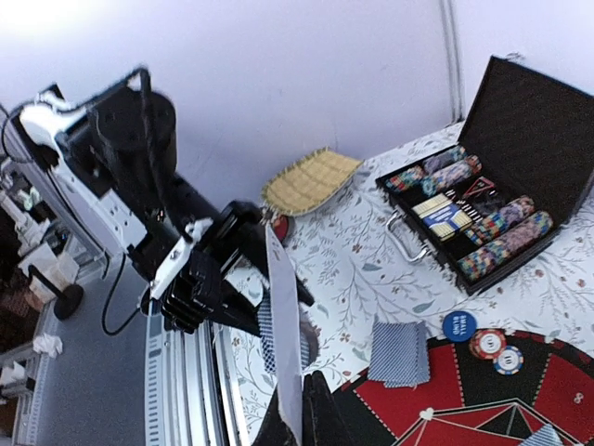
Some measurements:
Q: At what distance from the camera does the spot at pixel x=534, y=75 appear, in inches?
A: Roughly 15.9 in.
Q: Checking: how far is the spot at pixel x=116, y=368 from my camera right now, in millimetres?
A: Roughly 487 mm.
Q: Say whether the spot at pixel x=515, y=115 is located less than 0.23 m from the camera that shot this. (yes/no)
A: No.
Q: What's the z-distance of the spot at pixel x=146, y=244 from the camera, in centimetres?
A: Roughly 24.5 cm.
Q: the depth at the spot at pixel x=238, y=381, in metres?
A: Roughly 0.418 m.
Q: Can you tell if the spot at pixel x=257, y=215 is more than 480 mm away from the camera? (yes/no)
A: No.
